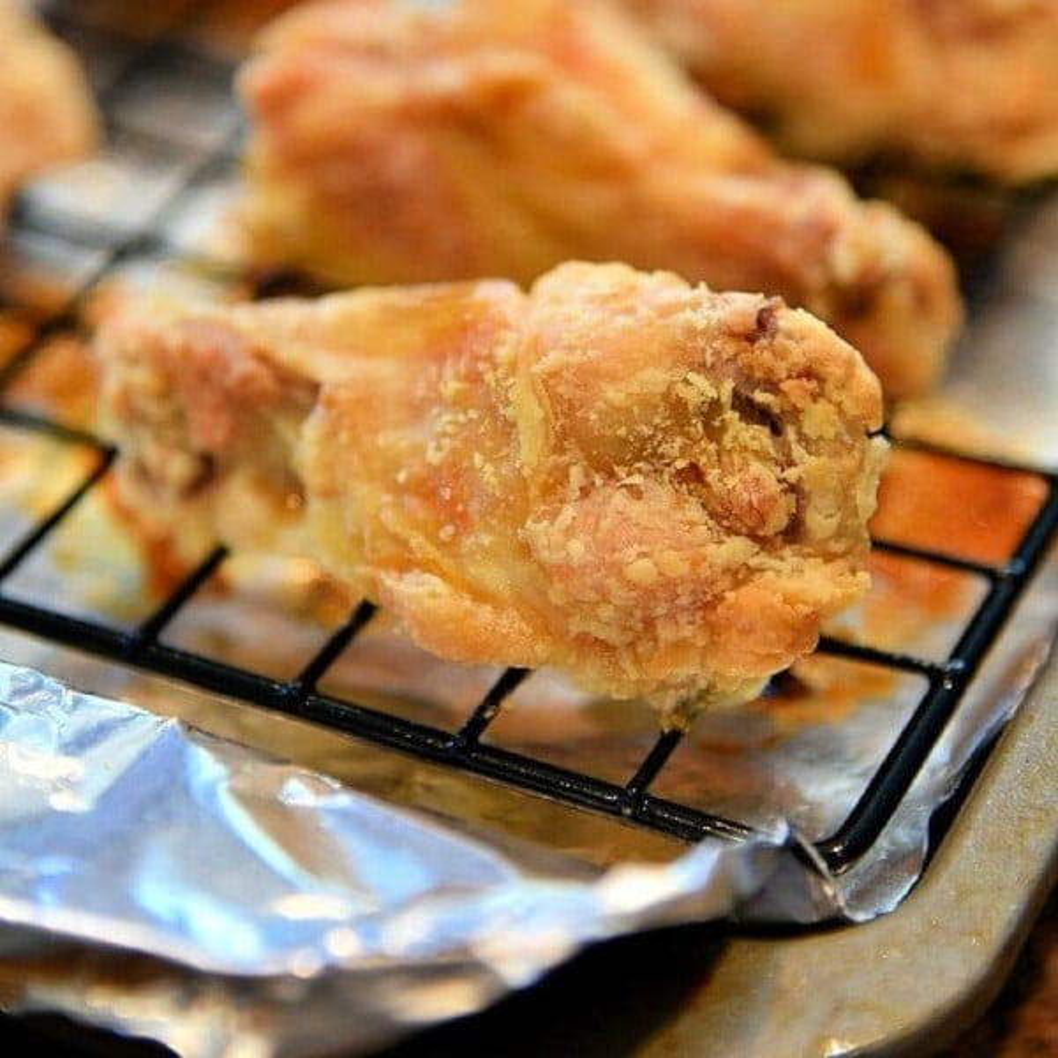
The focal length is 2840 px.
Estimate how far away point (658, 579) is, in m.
0.310
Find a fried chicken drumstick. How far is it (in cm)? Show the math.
Position in the image: (526, 464)
Edge pixels: (103, 395), (864, 517)
Size in pixels = sqrt((864 - 103)^2 + (517 - 395)^2) = 771 px
True size ≈ 8.7 cm
Distance = focal length * true size / size in pixels = 2840 * 8.7 / 771 = 32.0 cm
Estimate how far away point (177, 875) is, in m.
0.300
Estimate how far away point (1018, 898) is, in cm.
30.7
